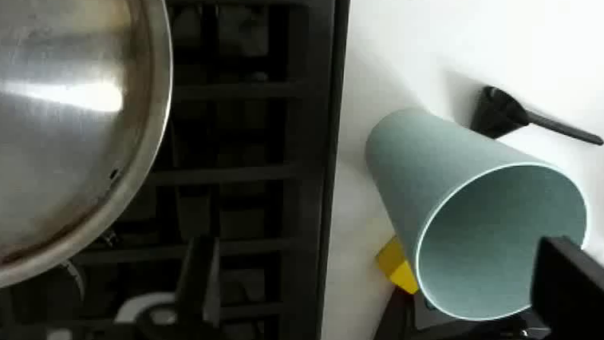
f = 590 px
Prompt: Estimate depth: the surface at [353, 251]. Give it in cm.
Response: Somewhere near 42.8 cm.

Prompt: Measure the straight-line distance from the surface at [353, 251] to the surface at [91, 186]. Give it in cm.
Response: Close to 24.3 cm.

Prompt: camera to the surface at [507, 292] distance pls
Give it in cm.
Response: Close to 30.5 cm.

Prompt: Is the surface at [333, 30] less than 10 cm away from where the picture was taken? (yes/no)
Response: No.

Prompt: Estimate the distance between the camera and the surface at [91, 186]. Give it in cm.
Response: 22.3 cm or so.

